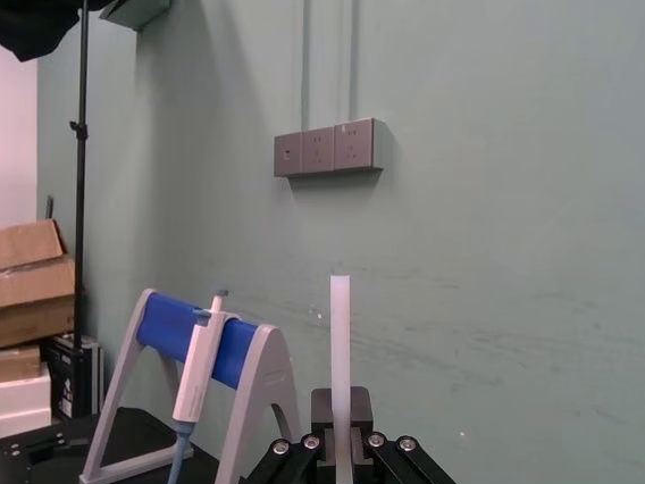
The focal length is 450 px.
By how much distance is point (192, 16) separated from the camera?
126.4 centimetres

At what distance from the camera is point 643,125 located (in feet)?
1.820

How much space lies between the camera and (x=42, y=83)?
2.309 metres

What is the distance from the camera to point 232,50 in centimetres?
112.9

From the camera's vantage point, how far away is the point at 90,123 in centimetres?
178.9

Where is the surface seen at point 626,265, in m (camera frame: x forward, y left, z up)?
(0.565, -0.381, -0.029)

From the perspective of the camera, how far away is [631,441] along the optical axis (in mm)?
559

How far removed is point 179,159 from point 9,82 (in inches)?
65.67

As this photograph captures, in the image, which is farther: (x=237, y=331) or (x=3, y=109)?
(x=3, y=109)

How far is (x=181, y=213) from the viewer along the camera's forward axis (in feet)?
4.259

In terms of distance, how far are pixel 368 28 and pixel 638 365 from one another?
69.0 cm

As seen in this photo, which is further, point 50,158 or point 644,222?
point 50,158

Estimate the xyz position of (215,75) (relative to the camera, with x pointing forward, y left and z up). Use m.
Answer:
(1.181, 0.286, 0.443)

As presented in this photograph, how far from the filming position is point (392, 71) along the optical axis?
0.802m

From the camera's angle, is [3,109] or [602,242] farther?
[3,109]

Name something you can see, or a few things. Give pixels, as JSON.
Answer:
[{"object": "rod", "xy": [341, 339]}]

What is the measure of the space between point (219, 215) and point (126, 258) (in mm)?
583

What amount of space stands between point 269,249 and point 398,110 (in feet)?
1.395
